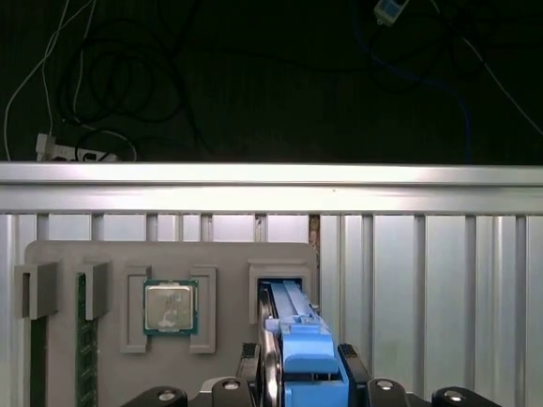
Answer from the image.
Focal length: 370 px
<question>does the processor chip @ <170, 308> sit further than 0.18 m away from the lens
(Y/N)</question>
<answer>Y.</answer>
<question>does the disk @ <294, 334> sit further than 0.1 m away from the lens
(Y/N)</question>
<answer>Y.</answer>
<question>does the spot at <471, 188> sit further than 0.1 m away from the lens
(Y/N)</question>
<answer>Y.</answer>
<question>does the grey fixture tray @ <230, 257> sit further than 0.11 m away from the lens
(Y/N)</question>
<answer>Y.</answer>
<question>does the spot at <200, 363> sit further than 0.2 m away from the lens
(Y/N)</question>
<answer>Y.</answer>
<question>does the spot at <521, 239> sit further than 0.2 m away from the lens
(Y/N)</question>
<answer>Y.</answer>
